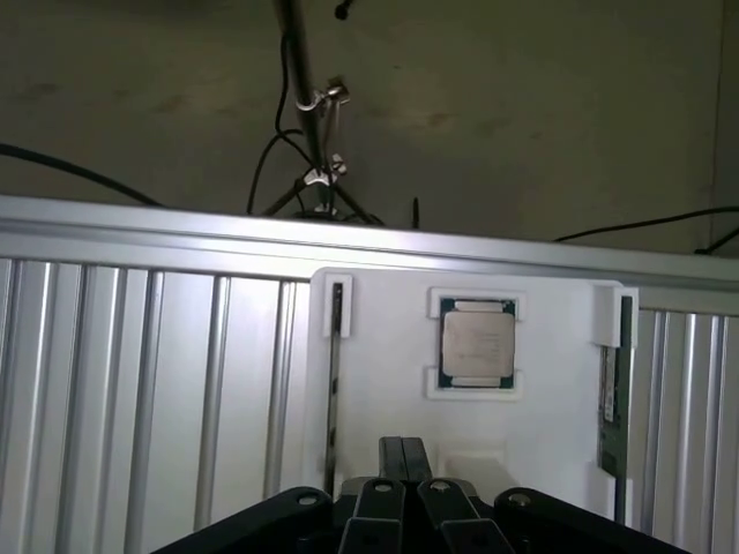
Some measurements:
### how wide the square processor is? Roughly is fine. Say it as you would aloud.
Forty-three millimetres.

### I'd like the distance from the camera to the square processor. Roughly is fine. Say it as you would aloud.
Two hundred sixty-two millimetres.

